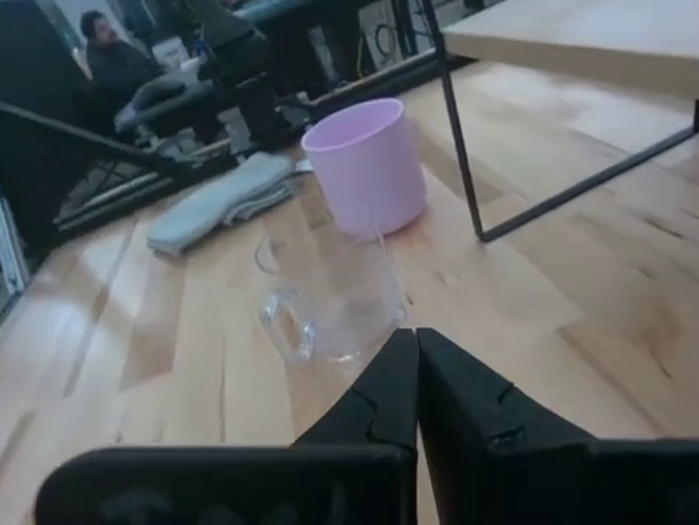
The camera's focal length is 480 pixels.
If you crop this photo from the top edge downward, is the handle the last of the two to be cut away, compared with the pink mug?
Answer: yes
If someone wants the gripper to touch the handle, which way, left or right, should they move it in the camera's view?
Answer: left
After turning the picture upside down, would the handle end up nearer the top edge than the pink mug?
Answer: yes
